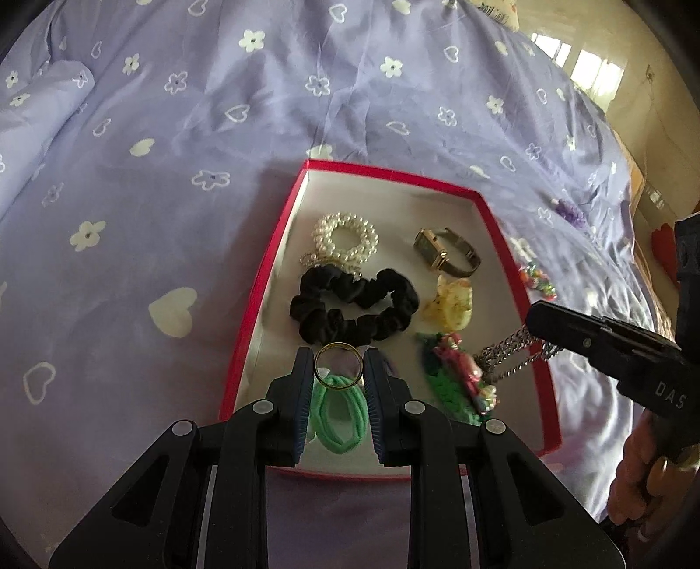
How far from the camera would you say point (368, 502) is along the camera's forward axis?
108 mm

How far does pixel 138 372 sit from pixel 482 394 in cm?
21.2

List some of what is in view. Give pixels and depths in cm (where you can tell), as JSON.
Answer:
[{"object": "gold ring", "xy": [338, 355]}, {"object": "pearl bracelet", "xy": [345, 238]}, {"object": "red-rimmed box", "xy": [507, 245], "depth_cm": 22.1}, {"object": "watch", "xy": [443, 252], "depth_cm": 21.5}, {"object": "black scrunchie", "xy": [352, 307], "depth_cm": 18.9}]

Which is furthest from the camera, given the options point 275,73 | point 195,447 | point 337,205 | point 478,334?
point 275,73

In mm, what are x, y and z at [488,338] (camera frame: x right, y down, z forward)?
(120, 40, 188)

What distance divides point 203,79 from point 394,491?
52.5 centimetres

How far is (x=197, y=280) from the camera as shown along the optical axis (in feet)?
0.575

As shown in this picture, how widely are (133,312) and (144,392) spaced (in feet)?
0.196

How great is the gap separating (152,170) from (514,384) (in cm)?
40.6

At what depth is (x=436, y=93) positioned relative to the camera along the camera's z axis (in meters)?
0.385

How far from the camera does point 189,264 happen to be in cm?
18.1

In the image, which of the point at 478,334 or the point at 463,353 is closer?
the point at 463,353

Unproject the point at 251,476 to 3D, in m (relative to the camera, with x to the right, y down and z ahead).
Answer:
(-0.021, 0.045, 0.051)

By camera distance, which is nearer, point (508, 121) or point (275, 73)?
point (275, 73)

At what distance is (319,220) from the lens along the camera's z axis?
232mm

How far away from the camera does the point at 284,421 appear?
0.242 ft

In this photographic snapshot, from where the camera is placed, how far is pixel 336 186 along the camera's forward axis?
28.1 centimetres

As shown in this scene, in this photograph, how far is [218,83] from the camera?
29.6 cm
